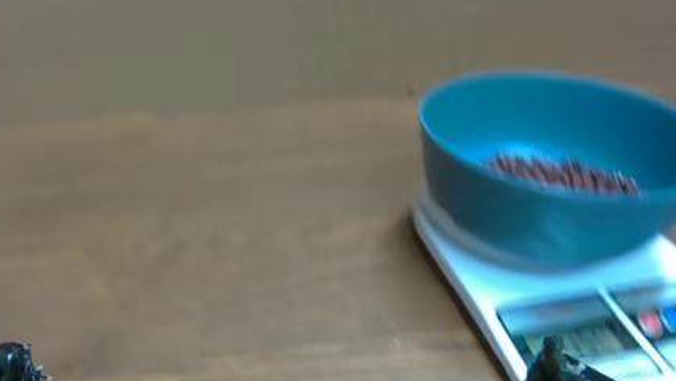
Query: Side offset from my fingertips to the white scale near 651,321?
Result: Estimate: 205 millimeters right.
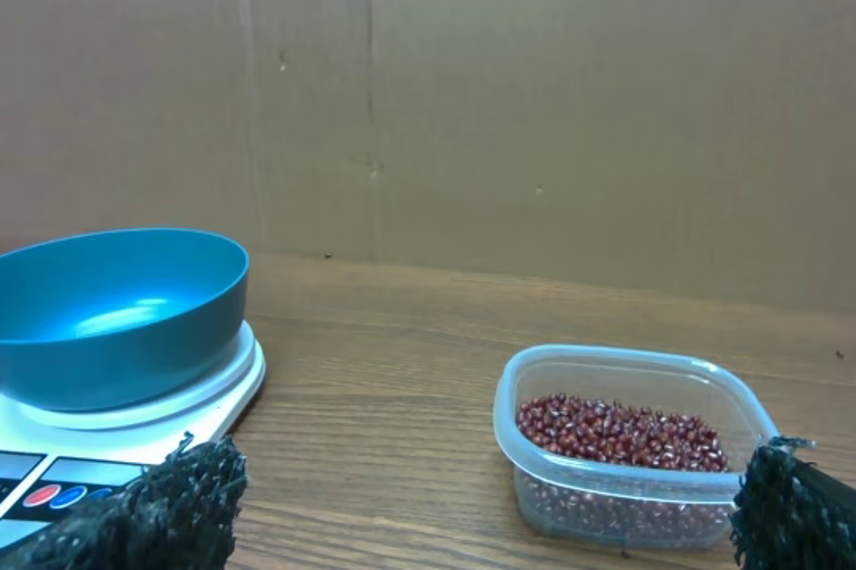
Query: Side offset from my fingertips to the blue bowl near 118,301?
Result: Estimate: 297 millimeters left.
